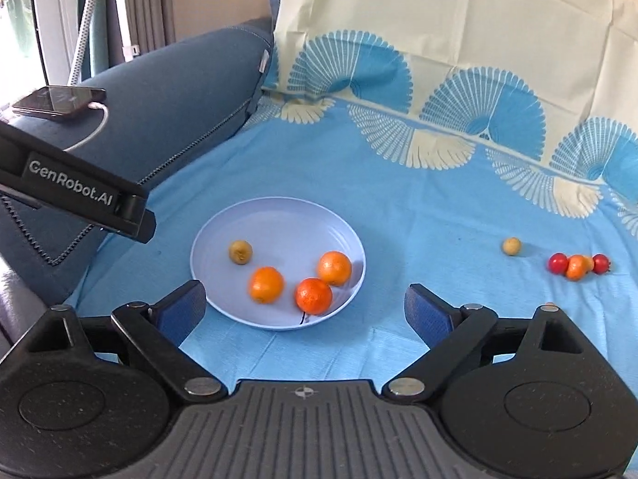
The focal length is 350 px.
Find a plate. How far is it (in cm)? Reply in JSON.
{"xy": [287, 231], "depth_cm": 42.4}
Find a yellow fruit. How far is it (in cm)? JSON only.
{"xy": [239, 250], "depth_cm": 37.8}
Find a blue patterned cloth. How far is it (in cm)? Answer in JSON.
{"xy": [431, 200], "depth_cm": 49.4}
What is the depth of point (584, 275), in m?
0.373
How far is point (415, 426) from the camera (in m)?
0.046
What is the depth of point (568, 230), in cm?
44.4
